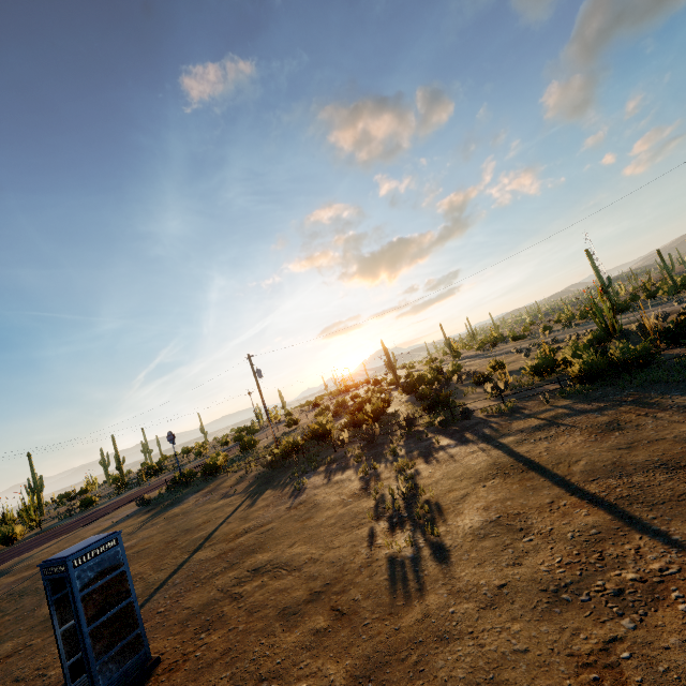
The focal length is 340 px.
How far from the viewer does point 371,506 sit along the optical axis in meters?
11.1

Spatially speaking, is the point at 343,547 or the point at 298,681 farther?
the point at 343,547

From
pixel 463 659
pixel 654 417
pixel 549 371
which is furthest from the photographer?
pixel 549 371

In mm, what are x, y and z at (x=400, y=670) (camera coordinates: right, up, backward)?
(803, -4587, -4805)

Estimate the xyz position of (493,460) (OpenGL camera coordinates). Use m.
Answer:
(4.98, -3.88, -11.35)

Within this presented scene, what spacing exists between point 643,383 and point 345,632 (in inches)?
589

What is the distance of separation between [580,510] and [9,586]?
24.4 meters

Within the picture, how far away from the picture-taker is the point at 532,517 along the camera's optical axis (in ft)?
24.2

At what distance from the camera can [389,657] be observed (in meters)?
5.09

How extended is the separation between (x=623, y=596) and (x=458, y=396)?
75.5 ft

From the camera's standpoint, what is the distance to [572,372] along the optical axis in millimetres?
16938

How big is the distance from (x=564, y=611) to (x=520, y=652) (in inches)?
37.0

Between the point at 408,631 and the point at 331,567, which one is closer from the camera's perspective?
the point at 408,631

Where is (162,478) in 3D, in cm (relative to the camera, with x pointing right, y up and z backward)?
(-2259, -1696, -4291)

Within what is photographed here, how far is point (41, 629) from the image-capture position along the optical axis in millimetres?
10547

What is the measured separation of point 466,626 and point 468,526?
2908 mm

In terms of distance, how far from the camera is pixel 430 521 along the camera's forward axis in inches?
344

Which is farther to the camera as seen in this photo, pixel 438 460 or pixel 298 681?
pixel 438 460

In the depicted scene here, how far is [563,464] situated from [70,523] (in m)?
38.9

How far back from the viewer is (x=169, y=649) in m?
7.22

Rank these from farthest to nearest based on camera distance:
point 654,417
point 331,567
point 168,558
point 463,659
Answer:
point 168,558
point 654,417
point 331,567
point 463,659

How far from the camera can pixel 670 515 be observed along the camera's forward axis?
5949 mm

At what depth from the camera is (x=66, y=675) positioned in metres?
6.36
